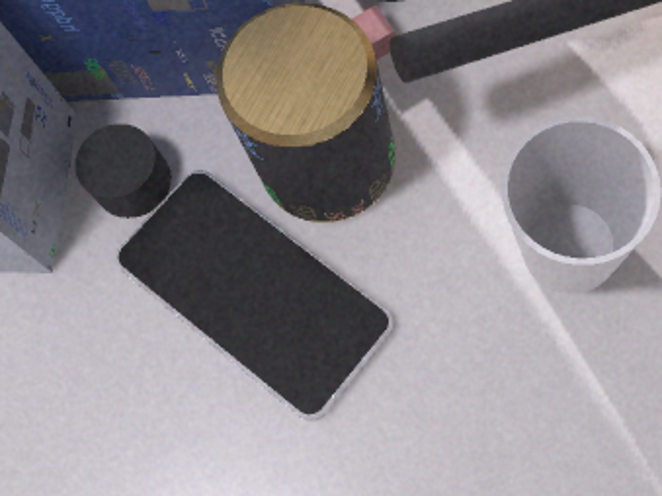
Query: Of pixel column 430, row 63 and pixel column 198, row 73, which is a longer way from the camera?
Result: Pixel column 198, row 73
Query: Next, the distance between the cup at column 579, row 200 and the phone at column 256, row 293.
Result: Approximately 17.4cm
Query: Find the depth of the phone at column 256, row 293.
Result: Approximately 59.3cm
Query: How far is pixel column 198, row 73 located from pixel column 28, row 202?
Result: Approximately 10.9cm
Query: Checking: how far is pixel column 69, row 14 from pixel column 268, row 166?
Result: Approximately 12.3cm
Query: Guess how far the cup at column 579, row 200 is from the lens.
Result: Approximately 58.2cm
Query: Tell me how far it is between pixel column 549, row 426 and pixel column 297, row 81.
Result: Approximately 21.0cm
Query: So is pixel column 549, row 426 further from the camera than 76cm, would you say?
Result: No
